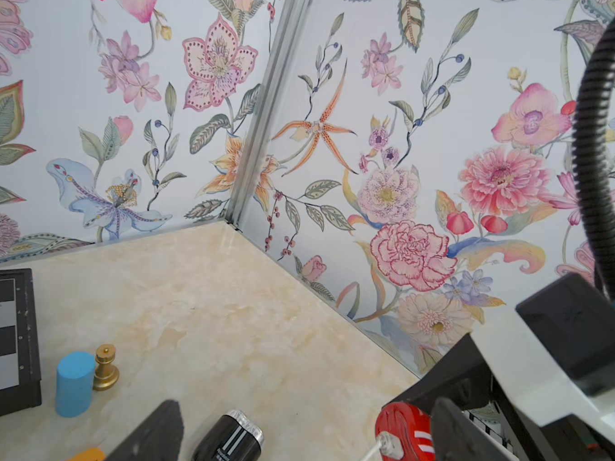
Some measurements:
the blue cylinder at pixel (77, 365) real-world length: 0.063 m
